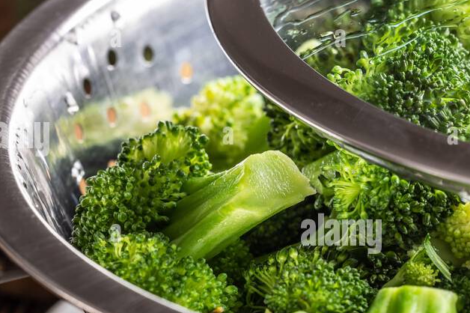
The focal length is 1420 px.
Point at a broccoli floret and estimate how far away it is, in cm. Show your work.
Location: (186, 200)
Edges: (75, 212), (311, 189)
Apparent size = sqrt((311 - 75)**2 + (212 - 189)**2) = 237 px
True size ~ 6.1 cm
Distance from the camera = focal length * true size / apparent size = 1420 * 6.1 / 237 = 36.5 cm
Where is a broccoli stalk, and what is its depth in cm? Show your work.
Location: (234, 203)
Edges: (170, 238), (296, 168)
Apparent size = sqrt((296 - 170)**2 + (238 - 168)**2) = 144 px
True size ~ 3.8 cm
Distance from the camera = focal length * true size / apparent size = 1420 * 3.8 / 144 = 37.5 cm
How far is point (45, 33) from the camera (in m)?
0.386
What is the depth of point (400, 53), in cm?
34.8
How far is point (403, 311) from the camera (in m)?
0.337
